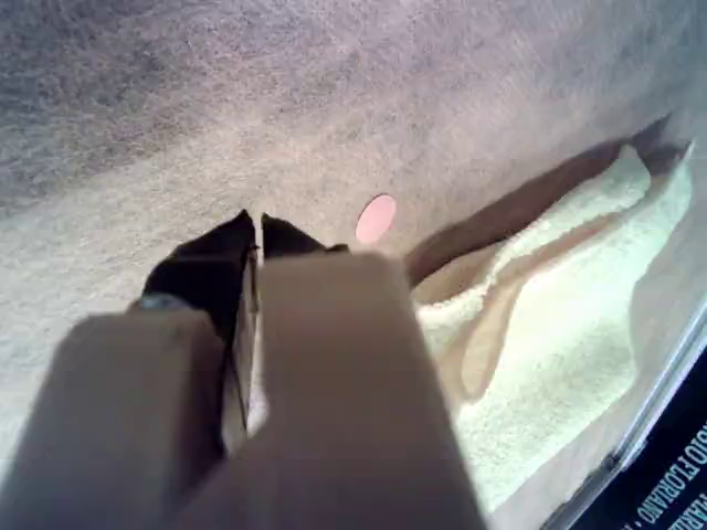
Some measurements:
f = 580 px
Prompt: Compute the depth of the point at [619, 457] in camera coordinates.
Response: 75.8 cm

